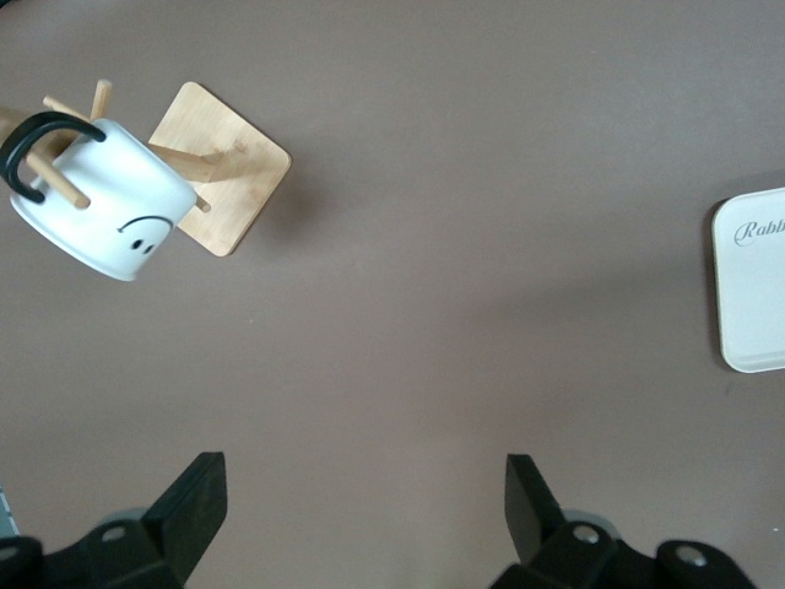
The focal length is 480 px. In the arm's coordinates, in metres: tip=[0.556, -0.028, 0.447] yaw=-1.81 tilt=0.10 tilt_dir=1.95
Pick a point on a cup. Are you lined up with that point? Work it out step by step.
Cup: at (111, 203)
Going straight down, the gripper lands at: (416, 297)
Error right in the picture ≈ -0.196 m
Error up in the picture ≈ 0.108 m
Picture right, in the arm's axes = (cos(yaw), sin(yaw)) = (cos(-1.81), sin(-1.81)) = (-0.237, -0.972)
Picture up, in the arm's axes = (-sin(yaw), cos(yaw)) = (0.972, -0.237)
Move = error right × picture right + error up × picture up = -0.196 × (-0.237, -0.972) + 0.108 × (0.972, -0.237) = (0.151, 0.165) m
Goal = tip + move = (0.556, -0.028) + (0.151, 0.165) = (0.707, 0.137) m
Length of the move = √(0.151² + 0.165²) = 0.224 m
Lined up (within 0.02 m)? 0.224 ≥ 0.02, so no
